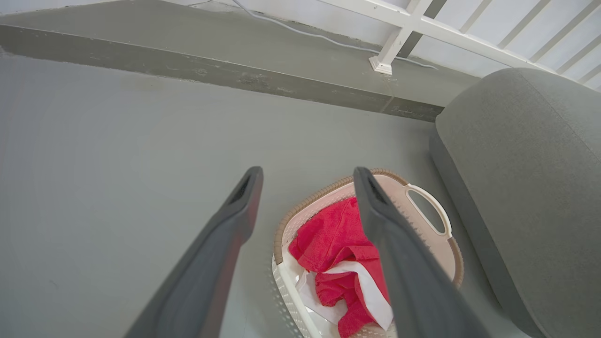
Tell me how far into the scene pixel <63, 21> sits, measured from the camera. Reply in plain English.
From the viewpoint of this photo, pixel <63, 21> is 47.0 cm away.

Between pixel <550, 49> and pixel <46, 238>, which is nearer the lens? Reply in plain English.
Looking at pixel <46, 238> and pixel <550, 49>, what sits nearer the lens is pixel <46, 238>.

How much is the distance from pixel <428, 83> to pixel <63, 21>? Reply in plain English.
Pixel <63, 21> lies at a distance from pixel <428, 83> of about 104.8 cm.

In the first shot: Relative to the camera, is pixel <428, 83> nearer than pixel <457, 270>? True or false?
false

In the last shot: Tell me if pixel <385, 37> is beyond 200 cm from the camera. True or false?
false

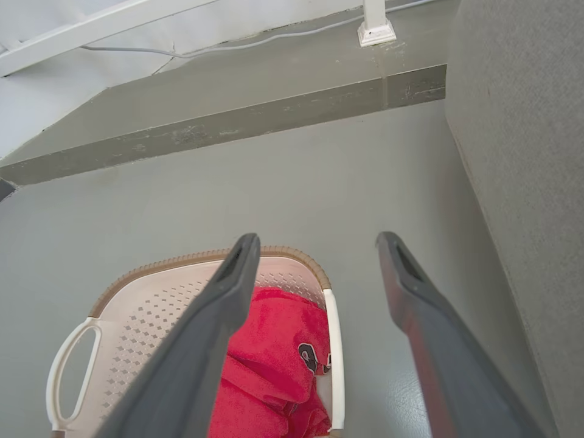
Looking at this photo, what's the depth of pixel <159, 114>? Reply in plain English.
The z-distance from the camera to pixel <159, 114> is 67.2 cm.

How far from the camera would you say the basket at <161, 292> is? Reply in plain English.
From the lens, the basket at <161, 292> is about 37.3 cm away.

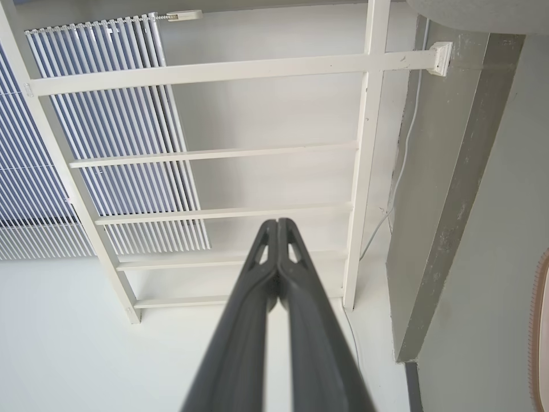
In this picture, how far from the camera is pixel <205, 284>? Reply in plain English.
The photo places pixel <205, 284> at a depth of 107.9 cm.

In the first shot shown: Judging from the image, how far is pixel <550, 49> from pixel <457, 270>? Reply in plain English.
The segment joining pixel <550, 49> and pixel <457, 270> has a length of 92.6 cm.

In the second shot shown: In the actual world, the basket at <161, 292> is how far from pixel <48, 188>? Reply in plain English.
The actual distance between the basket at <161, 292> and pixel <48, 188> is close to 63.1 cm.

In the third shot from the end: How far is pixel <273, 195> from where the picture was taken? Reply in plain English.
Looking through the camera, pixel <273, 195> is about 47.6 cm away.

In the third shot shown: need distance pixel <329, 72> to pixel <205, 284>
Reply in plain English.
distance from pixel <329, 72> to pixel <205, 284> is roughly 84.4 cm

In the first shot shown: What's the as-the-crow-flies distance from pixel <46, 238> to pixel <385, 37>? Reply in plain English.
The distance separating pixel <46, 238> and pixel <385, 37> is roughly 110.7 cm.

